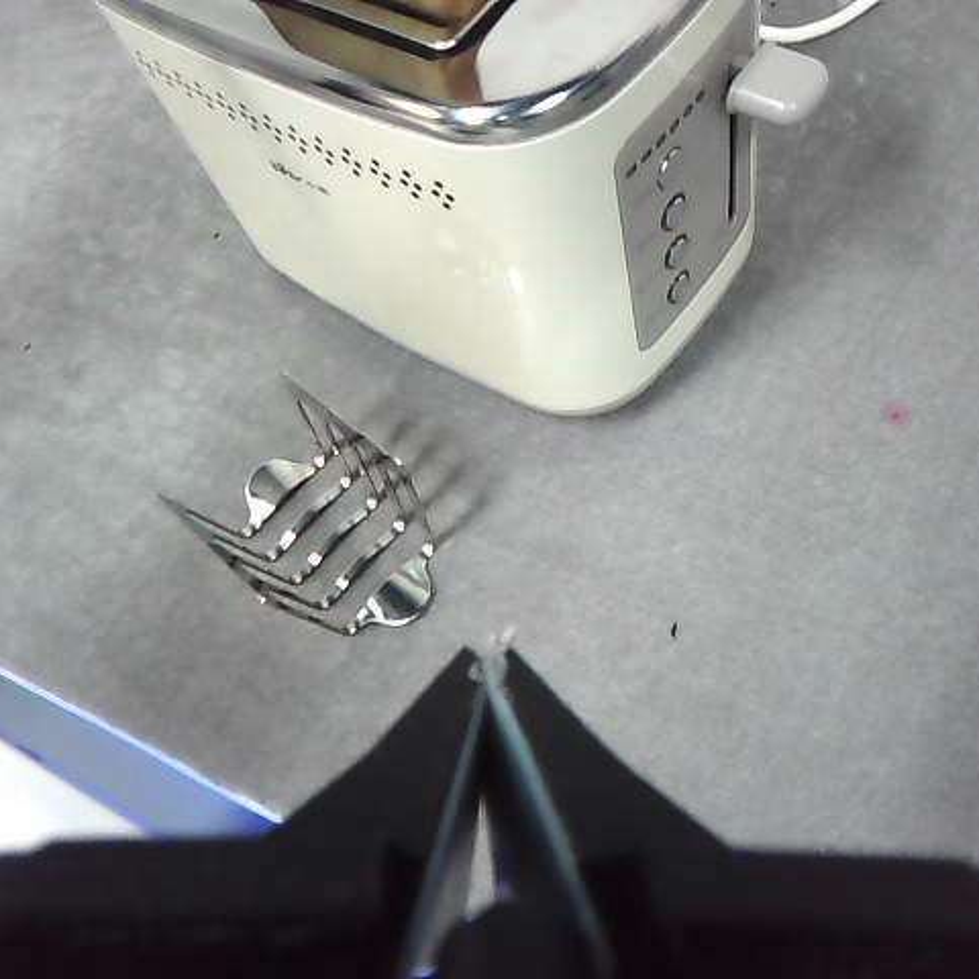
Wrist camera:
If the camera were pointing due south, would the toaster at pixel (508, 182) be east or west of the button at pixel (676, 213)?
East.
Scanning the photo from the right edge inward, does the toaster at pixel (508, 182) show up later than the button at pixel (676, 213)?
Yes.
